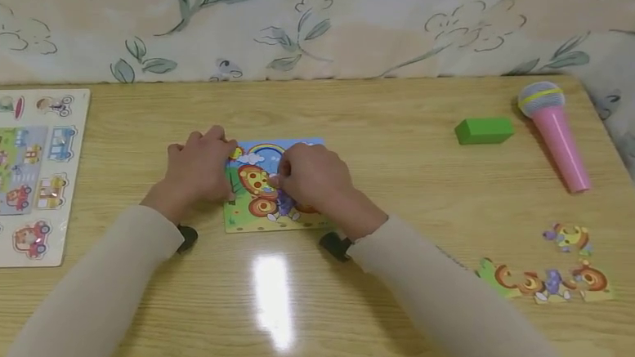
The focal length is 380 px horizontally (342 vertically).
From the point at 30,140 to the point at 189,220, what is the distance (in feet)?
0.871

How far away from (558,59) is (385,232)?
48.3 cm

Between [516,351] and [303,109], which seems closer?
[516,351]

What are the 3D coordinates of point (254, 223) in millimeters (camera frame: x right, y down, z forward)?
(-80, 64, 489)

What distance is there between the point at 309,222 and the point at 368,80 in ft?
0.944

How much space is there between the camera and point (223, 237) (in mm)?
475

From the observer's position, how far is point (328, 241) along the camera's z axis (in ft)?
1.593

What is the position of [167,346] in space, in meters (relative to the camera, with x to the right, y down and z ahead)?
(-0.166, 0.211, 0.401)

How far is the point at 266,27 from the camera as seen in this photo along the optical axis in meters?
0.499

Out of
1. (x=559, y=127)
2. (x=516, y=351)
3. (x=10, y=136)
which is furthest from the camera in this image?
(x=559, y=127)

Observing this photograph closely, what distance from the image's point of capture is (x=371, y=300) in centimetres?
47.9

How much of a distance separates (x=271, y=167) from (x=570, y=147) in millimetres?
402

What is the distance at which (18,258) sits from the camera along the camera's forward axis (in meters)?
0.403

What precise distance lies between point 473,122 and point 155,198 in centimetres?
45.4

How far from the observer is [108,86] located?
0.546 meters

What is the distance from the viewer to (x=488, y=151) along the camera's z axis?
0.611m

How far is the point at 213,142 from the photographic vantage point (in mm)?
447

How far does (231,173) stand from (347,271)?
0.674 ft

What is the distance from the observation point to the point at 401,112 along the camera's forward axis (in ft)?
2.040

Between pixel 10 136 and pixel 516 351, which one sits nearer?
pixel 516 351

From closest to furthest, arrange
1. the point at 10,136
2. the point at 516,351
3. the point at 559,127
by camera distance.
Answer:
the point at 516,351 → the point at 10,136 → the point at 559,127

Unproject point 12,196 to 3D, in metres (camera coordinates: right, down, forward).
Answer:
(-0.397, 0.025, 0.433)
